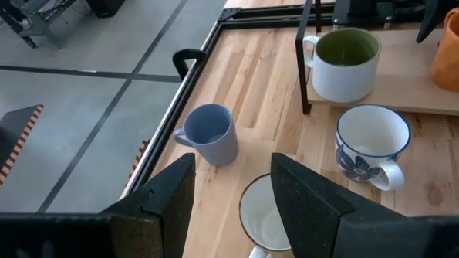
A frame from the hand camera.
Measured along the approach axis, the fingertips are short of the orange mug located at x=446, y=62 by 27.4cm.
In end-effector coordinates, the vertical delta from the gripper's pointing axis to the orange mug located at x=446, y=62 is 1.3cm up.
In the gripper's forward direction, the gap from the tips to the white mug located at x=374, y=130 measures 23.7cm.
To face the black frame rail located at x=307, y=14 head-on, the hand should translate 14.0cm to the right and 8.1cm up.
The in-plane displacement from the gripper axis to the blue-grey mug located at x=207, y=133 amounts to 2.3cm to the left and 13.0cm down.
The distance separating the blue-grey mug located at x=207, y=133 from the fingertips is 37.2cm.
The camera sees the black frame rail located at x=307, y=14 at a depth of 40.0cm.
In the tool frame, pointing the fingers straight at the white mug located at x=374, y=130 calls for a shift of 22.2cm to the right and 7.9cm down.
